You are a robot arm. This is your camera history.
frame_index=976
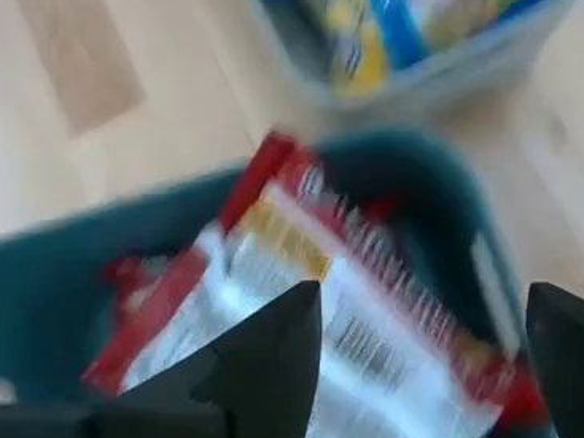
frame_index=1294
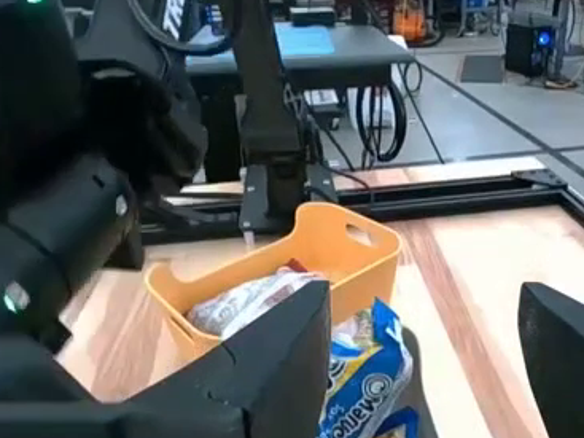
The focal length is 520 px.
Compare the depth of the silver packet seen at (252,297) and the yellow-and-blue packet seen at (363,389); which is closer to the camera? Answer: the yellow-and-blue packet
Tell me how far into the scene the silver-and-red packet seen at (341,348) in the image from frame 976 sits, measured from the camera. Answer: about 6.9 in
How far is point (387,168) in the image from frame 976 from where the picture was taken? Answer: about 8.4 in
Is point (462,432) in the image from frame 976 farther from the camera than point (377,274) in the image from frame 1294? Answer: no
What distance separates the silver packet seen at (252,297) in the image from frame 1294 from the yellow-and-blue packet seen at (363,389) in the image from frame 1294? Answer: about 8.9 in
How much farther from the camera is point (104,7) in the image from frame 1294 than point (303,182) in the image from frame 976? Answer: 3.6 in
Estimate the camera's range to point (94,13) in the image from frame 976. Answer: about 13.0 in
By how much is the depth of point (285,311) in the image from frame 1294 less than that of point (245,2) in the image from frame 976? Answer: 8.5 in
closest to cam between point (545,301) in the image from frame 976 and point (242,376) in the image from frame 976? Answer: point (242,376) in the image from frame 976
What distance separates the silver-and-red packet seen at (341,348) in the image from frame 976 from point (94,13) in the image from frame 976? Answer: about 10.4 in
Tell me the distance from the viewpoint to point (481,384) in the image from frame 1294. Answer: about 16.3 in
